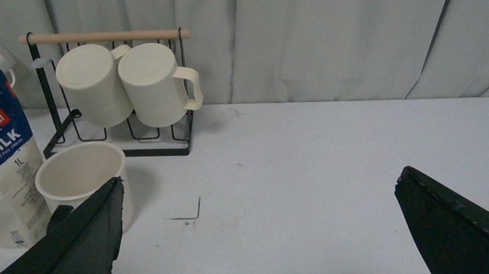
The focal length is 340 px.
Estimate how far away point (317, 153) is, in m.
0.516
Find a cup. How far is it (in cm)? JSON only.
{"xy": [152, 76], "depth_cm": 41.8}
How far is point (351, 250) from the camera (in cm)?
36.9
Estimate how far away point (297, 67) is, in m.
0.591
